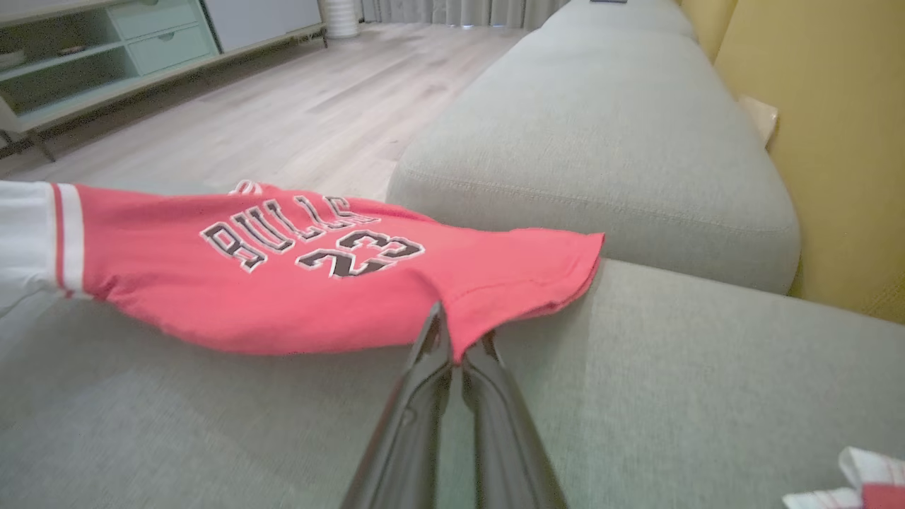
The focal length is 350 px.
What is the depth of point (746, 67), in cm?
78.1
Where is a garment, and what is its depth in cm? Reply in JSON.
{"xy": [269, 271], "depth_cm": 24.3}
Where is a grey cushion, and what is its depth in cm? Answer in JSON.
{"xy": [595, 138], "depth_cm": 49.0}
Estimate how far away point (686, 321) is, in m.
0.247
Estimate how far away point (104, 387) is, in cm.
21.0
